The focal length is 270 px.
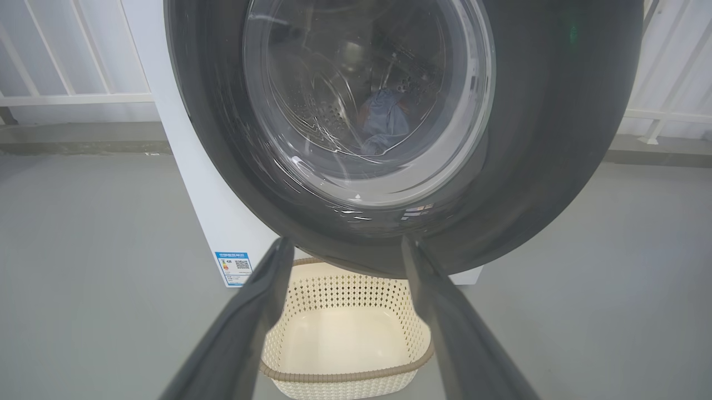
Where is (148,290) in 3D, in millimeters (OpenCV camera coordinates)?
(-462, 217, 582)

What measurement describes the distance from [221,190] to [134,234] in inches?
18.58

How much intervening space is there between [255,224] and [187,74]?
0.264m

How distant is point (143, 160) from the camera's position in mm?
1016

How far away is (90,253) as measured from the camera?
0.653 meters

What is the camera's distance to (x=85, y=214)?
0.761 m

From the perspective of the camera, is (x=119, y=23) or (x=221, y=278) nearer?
(x=221, y=278)

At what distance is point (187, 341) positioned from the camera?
0.502m

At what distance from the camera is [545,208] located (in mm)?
251

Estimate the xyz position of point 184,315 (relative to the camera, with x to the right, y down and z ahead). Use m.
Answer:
(-0.354, 0.254, 0.545)

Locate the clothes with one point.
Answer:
(390, 120)

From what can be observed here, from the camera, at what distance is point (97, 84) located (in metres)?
0.961

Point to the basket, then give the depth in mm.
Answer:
(345, 377), 340 mm

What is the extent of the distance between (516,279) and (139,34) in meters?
0.839

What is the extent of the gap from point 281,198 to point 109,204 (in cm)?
74.6

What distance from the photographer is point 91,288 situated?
575mm

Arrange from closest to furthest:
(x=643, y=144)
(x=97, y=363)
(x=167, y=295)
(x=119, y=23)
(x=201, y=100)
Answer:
(x=201, y=100)
(x=97, y=363)
(x=167, y=295)
(x=119, y=23)
(x=643, y=144)

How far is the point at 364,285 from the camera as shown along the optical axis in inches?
21.58
